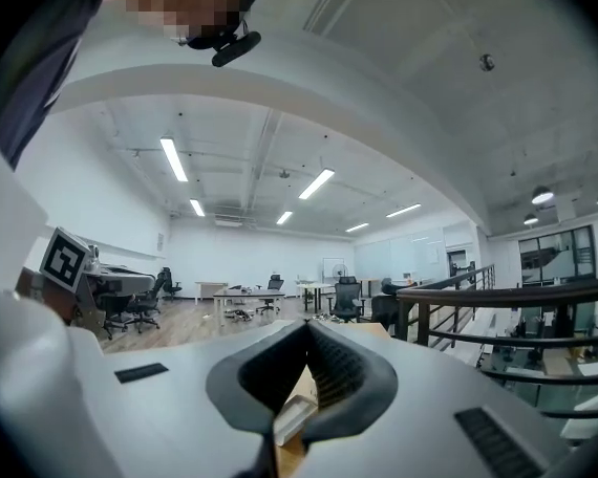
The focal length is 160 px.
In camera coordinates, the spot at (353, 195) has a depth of 488.1 centimetres.
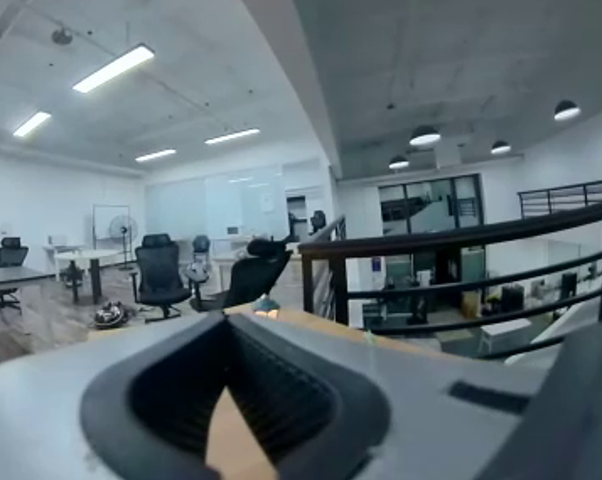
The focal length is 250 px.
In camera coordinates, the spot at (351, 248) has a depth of 116.2 centimetres.
